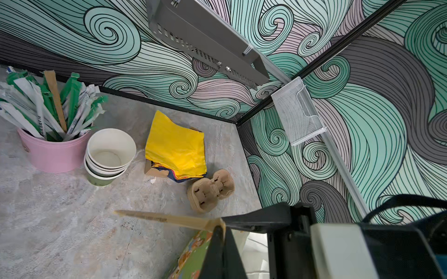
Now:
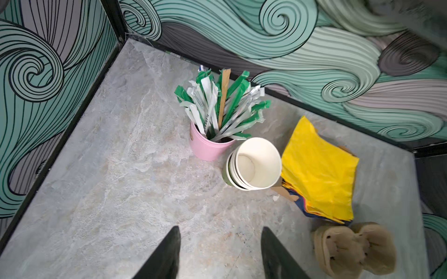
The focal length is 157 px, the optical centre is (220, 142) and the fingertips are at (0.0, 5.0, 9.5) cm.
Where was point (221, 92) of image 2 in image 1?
[50, 92]
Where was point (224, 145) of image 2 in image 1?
[73, 144]
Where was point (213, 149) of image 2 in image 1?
[62, 153]
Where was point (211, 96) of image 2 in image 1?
[35, 96]
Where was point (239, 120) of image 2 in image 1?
[83, 117]
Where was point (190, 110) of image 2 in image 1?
[6, 112]
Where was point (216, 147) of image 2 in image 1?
[65, 149]
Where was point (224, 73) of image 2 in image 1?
[47, 74]
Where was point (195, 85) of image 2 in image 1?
[7, 87]
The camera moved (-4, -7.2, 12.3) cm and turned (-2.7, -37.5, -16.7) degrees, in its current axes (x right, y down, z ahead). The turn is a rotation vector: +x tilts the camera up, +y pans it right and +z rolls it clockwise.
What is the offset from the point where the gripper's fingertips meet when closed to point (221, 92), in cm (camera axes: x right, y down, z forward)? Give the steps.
Same point in image 1: (50, 92)
Lens distortion: small
Corrected for the turn = (50, 92) rotated by (2.7, 37.5, 16.7) degrees = (205, 79)
Parallax in x = 205 - 221 = -16 px
Pixels from centre = 205 - 220 = -15 px
Depth = (focal length * move right - pixels from centre * move ahead) / parallax = (157 * (-4) - (-15) * 12.3) / (-16) = (-628 - (-184.5)) / (-16) = -443.5 / (-16) = 27.7 cm
Right of the camera ≈ 0.1 cm
Down from the camera ≈ -8.4 cm
From the fingertips = (right, down, depth) - fingertips = (0.1, -8.4, 27.7) - (0.0, 5.0, 9.5) = (0.1, -13.4, 18.2) cm
Between the fingers? no
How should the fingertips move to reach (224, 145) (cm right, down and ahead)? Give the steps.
Same point in image 1: (73, 144)
Lens distortion: small
Corrected for the turn = (73, 144) rotated by (2.7, 37.5, 16.7) degrees = (208, 118)
Parallax in y = 118 - 145 = -27 px
Pixels from centre = 118 - 142 = -24 px
Depth = (focal length * move down - pixels from centre * move ahead) / parallax = (157 * (-7.2) - (-24) * 12.3) / (-27) = (-1130.4 - (-295.2)) / (-27) = -835.2 / (-27) = 30.9 cm
Right of the camera = (x - centre x) * depth / focal length = (224 - 220) * 30.9 / 157 = 0.8 cm
Down from the camera = (y - centre y) * depth / focal length = (145 - 142) * 30.9 / 157 = 0.6 cm
From the fingertips = (right, down, depth) - fingertips = (0.8, 0.6, 30.9) - (0.0, 5.0, 9.5) = (0.8, -4.4, 21.4) cm
Between the fingers? no
